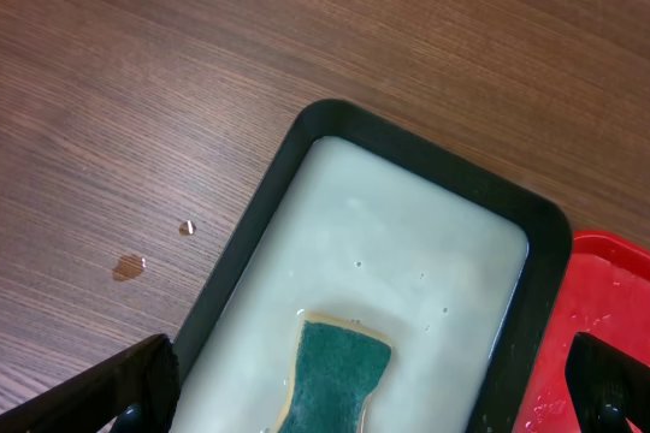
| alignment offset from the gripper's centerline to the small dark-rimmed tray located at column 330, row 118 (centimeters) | left by 2.7, up by 1.8 |
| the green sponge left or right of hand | left |
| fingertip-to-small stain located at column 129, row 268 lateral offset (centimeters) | left by 15.2 |
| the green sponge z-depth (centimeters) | 24.7 |
